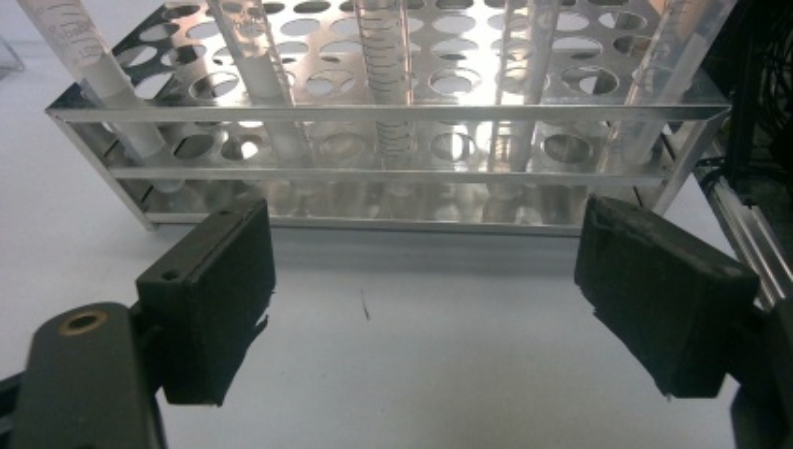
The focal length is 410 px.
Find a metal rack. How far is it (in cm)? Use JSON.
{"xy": [173, 55], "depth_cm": 17.5}
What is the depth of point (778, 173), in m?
1.103
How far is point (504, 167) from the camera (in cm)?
15.7
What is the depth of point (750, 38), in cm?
105.6
